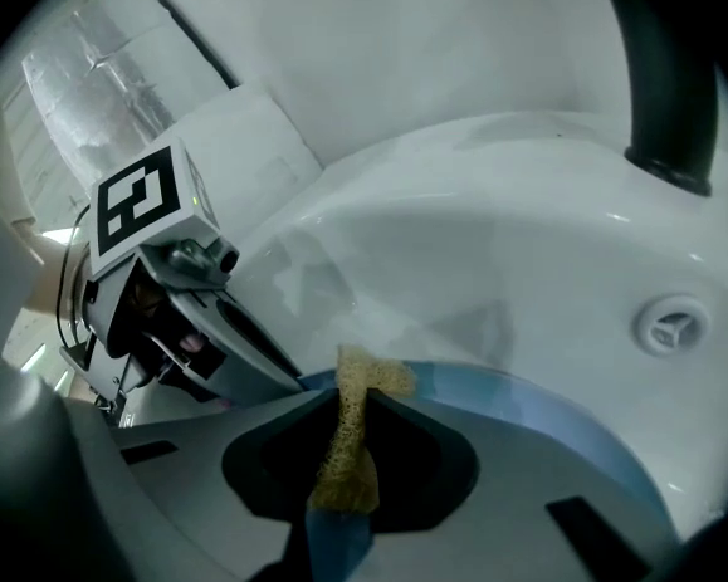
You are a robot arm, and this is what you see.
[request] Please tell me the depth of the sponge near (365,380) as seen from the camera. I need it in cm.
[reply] 10.9 cm or so.
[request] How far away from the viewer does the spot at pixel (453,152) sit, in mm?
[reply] About 103 mm.
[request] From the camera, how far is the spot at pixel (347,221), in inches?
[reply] The camera is 5.9 in from the spot at pixel (347,221).
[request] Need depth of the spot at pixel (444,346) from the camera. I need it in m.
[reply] Approximately 0.130 m.
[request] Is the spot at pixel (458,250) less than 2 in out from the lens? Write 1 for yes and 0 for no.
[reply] 0
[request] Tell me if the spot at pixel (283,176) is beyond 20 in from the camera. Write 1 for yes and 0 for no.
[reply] 0
